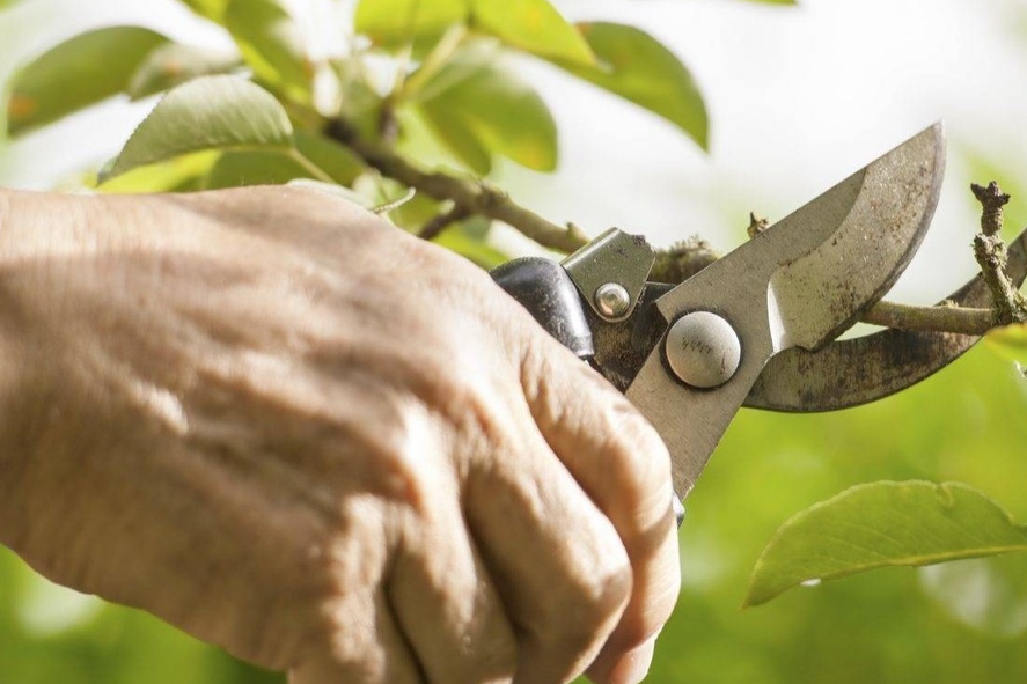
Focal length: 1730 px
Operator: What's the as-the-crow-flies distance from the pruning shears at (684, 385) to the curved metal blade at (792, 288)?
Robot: That's roughly 0.03 m.
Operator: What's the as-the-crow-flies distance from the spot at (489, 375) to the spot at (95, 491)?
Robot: That's roughly 0.07 m.
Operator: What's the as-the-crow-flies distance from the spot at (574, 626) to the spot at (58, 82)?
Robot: That's roughly 0.21 m.
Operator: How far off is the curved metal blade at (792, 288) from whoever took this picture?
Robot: 0.34 m, roughly.
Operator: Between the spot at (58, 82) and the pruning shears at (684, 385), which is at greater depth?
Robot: The spot at (58, 82), it's more distant.
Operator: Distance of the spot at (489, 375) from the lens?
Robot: That's 0.30 m.
